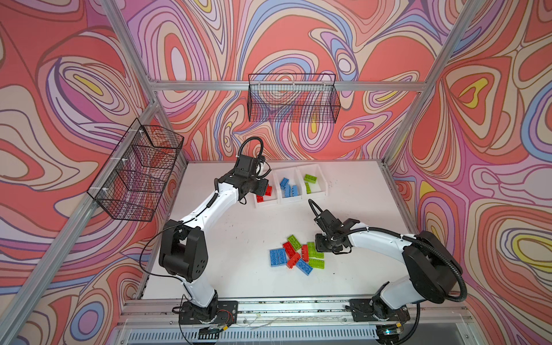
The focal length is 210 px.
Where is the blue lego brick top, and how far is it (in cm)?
(284, 181), 110.6 cm
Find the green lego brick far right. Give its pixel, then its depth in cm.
(308, 178), 113.0 cm
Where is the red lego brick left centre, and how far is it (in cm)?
(269, 189), 109.4 cm
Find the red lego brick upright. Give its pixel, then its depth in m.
(304, 252), 0.865 m
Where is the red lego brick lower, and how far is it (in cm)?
(290, 263), 83.9 cm
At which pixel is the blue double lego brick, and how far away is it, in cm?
(279, 257), 89.1 cm
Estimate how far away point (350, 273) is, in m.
0.83
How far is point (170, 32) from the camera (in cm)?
78.5
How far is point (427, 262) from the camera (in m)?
0.45
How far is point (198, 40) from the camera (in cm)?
81.5
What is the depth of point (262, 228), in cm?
102.0
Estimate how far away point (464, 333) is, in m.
0.71
